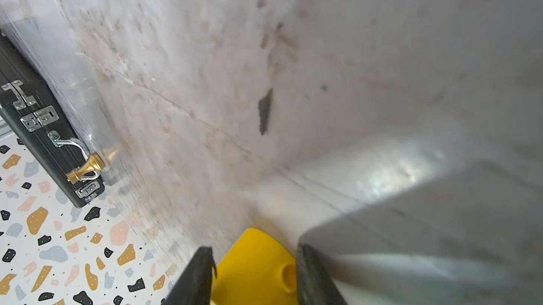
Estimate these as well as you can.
Along the gripper's forward direction, how far do the fingertips have left to the black case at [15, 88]? Roughly is fine. Spell it out.
twenty-seven centimetres

which way to nudge the arm for the black case, left or right
left

